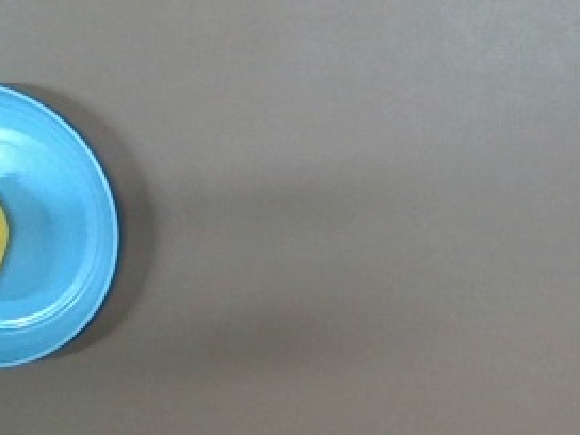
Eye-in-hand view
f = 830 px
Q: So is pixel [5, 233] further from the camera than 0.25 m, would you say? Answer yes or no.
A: Yes
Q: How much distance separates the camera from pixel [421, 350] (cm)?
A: 58.1 cm
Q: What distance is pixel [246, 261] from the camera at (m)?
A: 0.591 m
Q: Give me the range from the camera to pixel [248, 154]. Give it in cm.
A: 58.0 cm
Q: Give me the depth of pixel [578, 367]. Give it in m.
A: 0.566 m
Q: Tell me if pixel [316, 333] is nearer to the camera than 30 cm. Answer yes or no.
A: No
